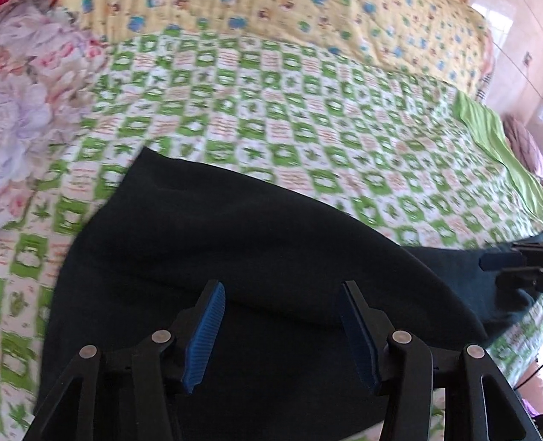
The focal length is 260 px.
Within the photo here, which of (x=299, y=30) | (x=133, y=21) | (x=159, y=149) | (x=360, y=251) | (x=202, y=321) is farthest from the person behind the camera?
(x=299, y=30)

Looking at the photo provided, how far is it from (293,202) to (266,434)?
0.168 m

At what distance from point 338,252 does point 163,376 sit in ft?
0.510

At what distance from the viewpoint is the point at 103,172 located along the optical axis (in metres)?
0.238

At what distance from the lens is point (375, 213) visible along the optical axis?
0.983 ft

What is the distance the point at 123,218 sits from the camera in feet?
0.514

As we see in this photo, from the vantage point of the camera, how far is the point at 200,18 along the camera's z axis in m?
0.390

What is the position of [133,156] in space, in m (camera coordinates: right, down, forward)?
(-0.157, -0.072, 0.263)

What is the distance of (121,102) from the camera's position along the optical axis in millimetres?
314

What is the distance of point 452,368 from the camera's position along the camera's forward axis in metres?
0.059

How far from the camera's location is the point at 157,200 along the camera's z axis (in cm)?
17.1

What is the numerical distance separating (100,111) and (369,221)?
392 mm

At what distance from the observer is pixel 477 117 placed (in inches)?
24.32

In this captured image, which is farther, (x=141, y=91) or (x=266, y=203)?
(x=141, y=91)

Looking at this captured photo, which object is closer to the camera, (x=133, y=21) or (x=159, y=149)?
(x=159, y=149)

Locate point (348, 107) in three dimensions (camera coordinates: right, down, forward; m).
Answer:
(0.148, -0.218, 0.459)

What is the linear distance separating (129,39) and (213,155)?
32.8cm

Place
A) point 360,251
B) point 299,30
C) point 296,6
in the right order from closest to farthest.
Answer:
point 360,251, point 296,6, point 299,30

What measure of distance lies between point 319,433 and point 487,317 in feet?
0.814

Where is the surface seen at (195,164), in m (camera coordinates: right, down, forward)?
(-0.059, -0.043, 0.194)

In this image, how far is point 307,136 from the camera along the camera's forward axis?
0.363m

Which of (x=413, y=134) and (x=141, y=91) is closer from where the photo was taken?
(x=141, y=91)

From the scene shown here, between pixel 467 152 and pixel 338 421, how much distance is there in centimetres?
62.6
